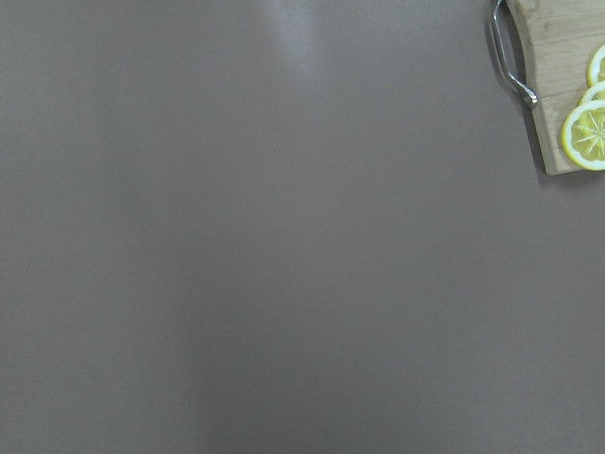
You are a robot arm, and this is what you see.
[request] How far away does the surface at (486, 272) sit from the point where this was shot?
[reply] 40 centimeters
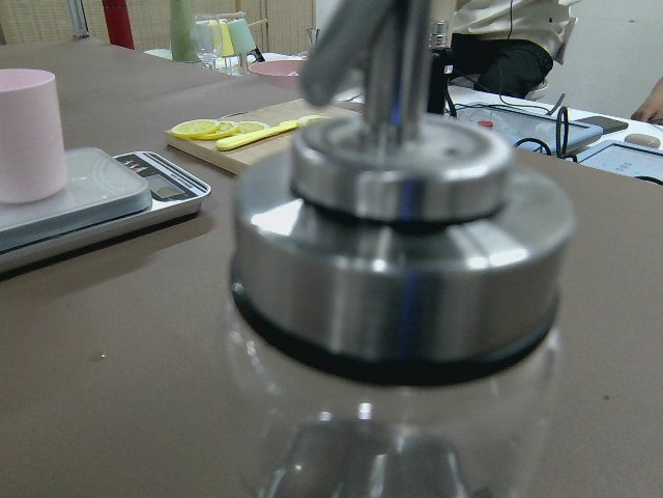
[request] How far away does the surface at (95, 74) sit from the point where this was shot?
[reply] 97 centimeters
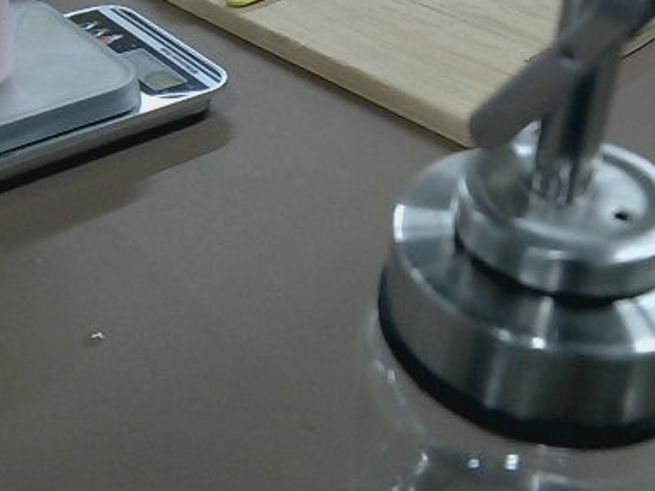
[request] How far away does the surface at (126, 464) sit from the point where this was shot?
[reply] 28 centimeters
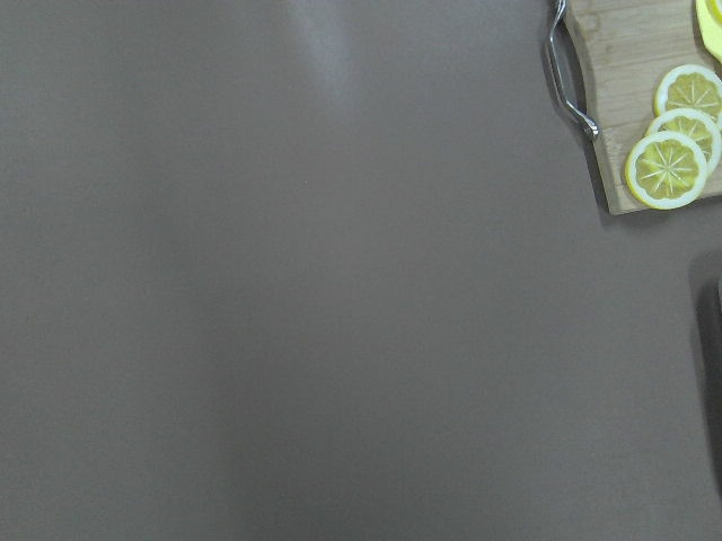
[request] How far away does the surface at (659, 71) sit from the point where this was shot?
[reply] 39 centimeters
